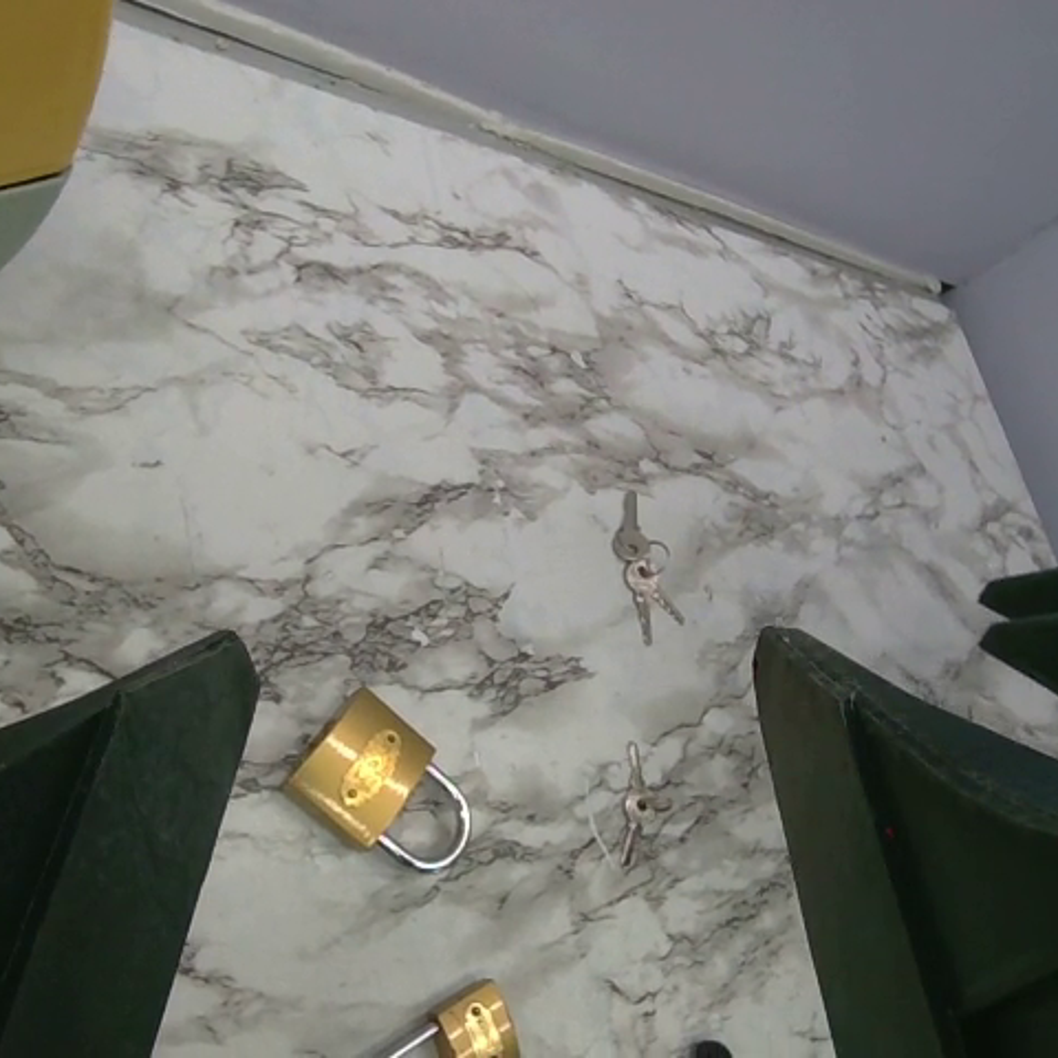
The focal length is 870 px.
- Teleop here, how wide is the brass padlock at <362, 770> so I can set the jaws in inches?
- 1.8 inches
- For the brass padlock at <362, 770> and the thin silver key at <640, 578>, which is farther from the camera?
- The thin silver key
